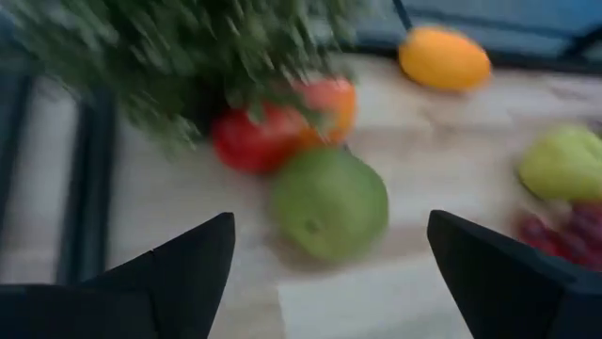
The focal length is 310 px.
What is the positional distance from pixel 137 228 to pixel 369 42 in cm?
29.7

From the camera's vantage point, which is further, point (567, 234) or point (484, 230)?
point (567, 234)

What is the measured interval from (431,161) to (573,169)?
0.131 m

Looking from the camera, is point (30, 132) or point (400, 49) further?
point (400, 49)

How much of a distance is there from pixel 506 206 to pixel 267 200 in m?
0.244

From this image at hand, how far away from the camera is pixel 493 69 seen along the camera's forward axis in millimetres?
417

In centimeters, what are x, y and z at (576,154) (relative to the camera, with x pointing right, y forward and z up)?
(26.1, 28.9, 1.7)

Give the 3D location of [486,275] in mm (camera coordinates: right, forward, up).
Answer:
(47, 77, -26)

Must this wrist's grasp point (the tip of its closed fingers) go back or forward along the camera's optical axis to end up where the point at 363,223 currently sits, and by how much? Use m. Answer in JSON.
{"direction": "forward", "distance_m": 0.077}

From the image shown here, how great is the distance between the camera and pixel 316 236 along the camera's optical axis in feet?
0.634

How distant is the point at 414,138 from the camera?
1.032 feet

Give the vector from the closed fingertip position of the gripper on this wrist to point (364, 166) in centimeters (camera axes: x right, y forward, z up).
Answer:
(3.0, 9.3, 2.3)

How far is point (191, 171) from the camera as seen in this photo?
232mm

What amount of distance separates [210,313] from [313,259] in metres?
0.148

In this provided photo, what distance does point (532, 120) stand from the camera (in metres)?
0.389

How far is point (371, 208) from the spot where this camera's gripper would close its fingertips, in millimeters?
85

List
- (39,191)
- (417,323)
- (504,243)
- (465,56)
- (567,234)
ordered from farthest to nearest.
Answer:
(465,56), (567,234), (417,323), (39,191), (504,243)

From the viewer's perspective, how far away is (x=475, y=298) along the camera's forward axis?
8.2 centimetres

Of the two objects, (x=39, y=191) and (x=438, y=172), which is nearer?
(x=39, y=191)

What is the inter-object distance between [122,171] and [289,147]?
0.121m

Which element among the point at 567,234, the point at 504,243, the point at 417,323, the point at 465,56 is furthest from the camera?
the point at 465,56

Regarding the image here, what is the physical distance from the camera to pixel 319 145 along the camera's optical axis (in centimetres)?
21.5

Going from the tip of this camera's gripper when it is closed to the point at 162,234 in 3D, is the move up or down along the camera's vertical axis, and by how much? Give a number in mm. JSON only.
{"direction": "down", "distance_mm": 23}

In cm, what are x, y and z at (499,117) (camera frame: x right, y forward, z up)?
(24.2, 37.2, 6.8)

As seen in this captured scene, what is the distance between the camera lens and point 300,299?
0.212 metres

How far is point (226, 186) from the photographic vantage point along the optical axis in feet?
0.770

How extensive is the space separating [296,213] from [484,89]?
33.6 cm
